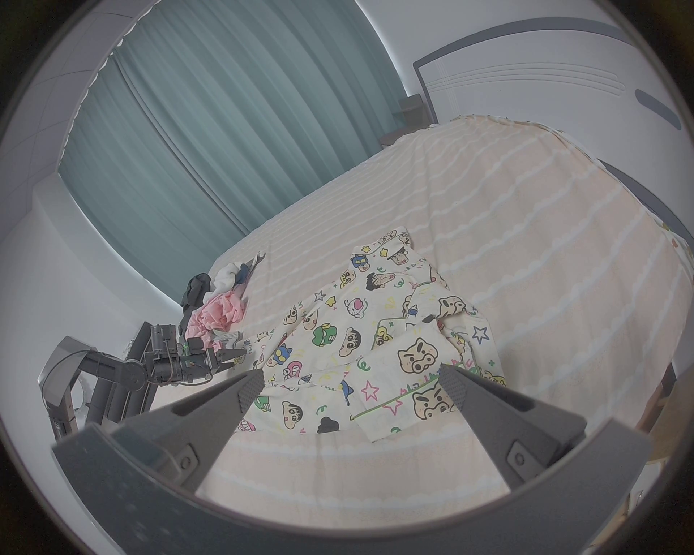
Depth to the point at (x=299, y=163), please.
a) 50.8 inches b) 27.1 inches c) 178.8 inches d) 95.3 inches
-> a
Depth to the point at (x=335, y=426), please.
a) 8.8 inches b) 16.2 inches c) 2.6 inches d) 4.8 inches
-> a
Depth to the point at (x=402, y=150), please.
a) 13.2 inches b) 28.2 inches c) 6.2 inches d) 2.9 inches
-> b
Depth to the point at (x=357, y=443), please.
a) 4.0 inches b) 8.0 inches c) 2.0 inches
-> b
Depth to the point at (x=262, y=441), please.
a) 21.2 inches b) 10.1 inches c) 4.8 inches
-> b
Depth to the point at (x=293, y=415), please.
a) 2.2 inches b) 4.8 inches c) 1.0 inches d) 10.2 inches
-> d
